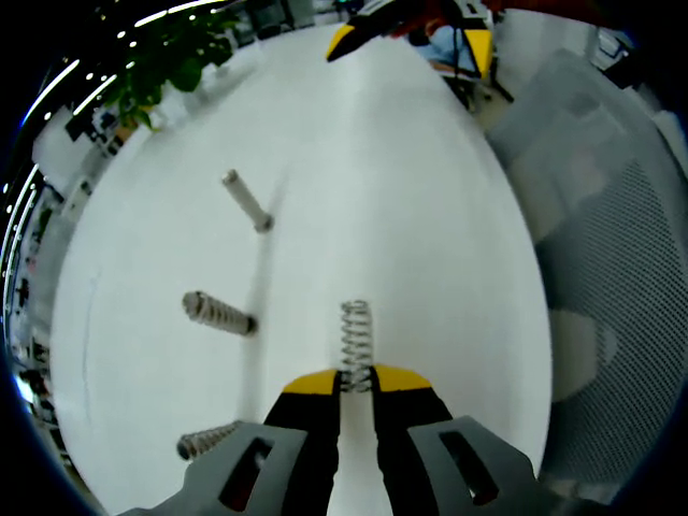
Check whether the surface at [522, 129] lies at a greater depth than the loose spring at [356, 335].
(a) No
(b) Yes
b
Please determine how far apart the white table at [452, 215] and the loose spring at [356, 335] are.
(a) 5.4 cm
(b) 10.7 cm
b
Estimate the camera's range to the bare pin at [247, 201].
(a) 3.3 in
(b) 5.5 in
b
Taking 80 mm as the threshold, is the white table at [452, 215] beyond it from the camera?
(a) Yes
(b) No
a
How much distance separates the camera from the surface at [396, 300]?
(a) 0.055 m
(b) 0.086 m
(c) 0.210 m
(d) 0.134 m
d
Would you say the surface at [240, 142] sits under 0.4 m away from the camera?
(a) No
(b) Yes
b
